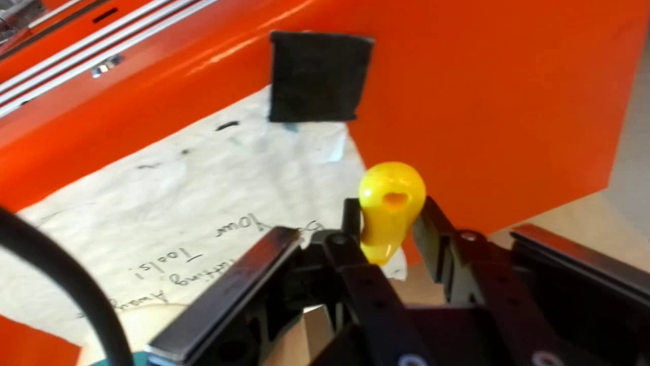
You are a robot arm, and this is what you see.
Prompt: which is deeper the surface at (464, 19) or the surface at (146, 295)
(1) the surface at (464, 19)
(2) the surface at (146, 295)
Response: 2

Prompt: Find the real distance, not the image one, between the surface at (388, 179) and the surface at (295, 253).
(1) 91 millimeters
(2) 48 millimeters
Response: 2

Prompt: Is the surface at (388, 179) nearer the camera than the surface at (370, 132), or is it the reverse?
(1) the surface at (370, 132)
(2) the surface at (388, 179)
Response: 2

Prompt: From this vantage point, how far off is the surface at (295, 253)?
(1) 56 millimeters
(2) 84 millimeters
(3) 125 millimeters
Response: 3

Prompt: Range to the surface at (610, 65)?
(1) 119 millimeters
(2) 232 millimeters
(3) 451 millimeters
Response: 2

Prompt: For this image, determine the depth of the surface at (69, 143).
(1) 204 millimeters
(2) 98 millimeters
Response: 1

